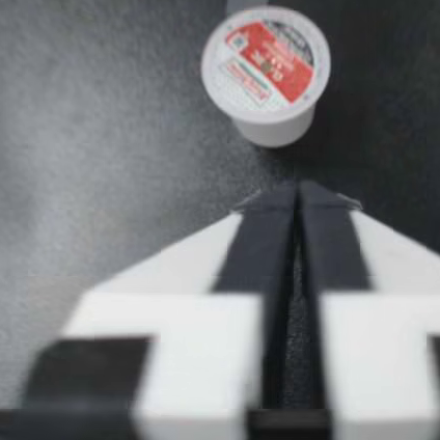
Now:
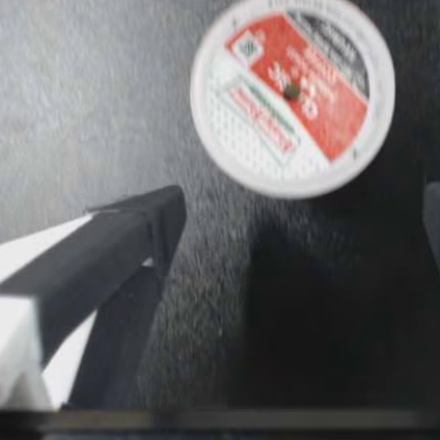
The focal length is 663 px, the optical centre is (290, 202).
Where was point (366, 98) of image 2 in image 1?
[312, 66]
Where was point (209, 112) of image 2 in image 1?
[213, 77]
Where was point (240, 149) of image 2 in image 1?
[232, 98]
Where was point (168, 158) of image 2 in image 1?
[183, 136]
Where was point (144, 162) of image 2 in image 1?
[167, 139]
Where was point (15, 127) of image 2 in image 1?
[78, 118]
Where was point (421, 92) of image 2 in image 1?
[356, 92]
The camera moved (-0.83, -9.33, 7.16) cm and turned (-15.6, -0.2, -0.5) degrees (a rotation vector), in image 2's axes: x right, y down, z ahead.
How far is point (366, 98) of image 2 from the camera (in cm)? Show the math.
Match in image 1: (312, 66)
Lens distortion: small
With the camera's turn undone = (312, 66) rotated by (15.6, 0.2, 0.5) degrees = (319, -138)
Disparity in y = -138 - 98 = -236 px
Pixels from centre = -138 - 202 = -340 px
Depth = (focal length × move down - pixels from centre × move ahead) / disparity = (663 × (-9.33) - (-340) × 7.16) / (-236) = (-6185.79 - (-2434.4)) / (-236) = -3751.39 / (-236) = 15.9 cm
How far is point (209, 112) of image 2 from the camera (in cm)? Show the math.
Match in image 1: (213, 77)
Lens distortion: small
With the camera's turn undone = (213, 77) rotated by (15.6, 0.2, 0.5) degrees = (210, -126)
Disparity in y = -126 - 112 = -238 px
Pixels from centre = -126 - 202 = -328 px
Depth = (focal length × move down - pixels from centre × move ahead) / disparity = (663 × (-9.33) - (-328) × 7.16) / (-238) = (-6185.79 - (-2348.48)) / (-238) = -3837.31 / (-238) = 16.1 cm
